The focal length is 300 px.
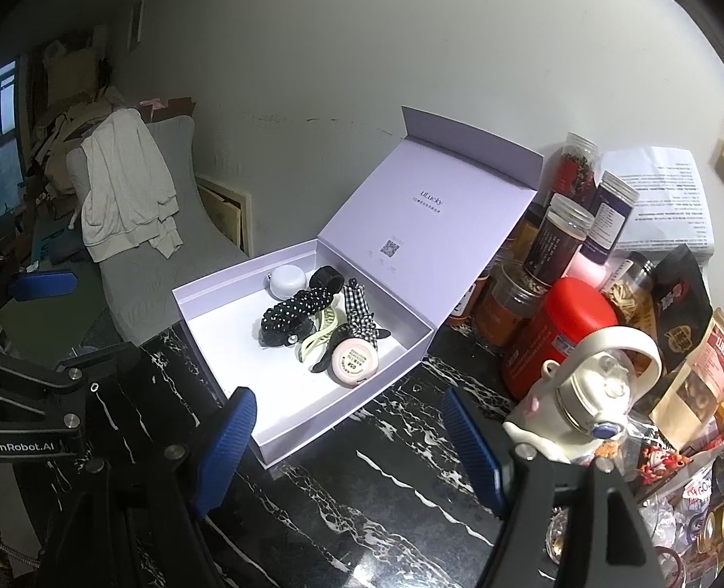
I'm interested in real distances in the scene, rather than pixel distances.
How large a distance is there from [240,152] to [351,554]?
39.01 inches

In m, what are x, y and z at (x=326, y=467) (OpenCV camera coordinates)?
(-0.033, 0.164, 0.250)

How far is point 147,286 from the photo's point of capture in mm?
724

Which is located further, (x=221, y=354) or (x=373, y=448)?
(x=221, y=354)

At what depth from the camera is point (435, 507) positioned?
9.06 inches

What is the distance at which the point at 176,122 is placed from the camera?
28.33 inches

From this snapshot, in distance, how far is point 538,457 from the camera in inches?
2.60

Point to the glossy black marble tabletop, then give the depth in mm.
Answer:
[401,534], 206 mm

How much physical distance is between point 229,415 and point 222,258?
0.92m

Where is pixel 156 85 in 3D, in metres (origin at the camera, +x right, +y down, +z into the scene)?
(-0.988, -1.058, 0.951)

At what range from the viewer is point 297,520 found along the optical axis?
8.03 inches

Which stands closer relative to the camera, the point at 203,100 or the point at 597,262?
the point at 597,262

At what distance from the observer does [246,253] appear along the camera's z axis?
101.6cm

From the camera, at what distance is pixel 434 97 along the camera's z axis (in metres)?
0.45

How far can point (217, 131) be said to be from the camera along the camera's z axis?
0.84m

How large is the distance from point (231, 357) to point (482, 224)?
34.1 centimetres

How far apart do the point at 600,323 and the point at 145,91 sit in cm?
201.6

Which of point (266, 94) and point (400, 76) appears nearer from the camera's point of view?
point (400, 76)
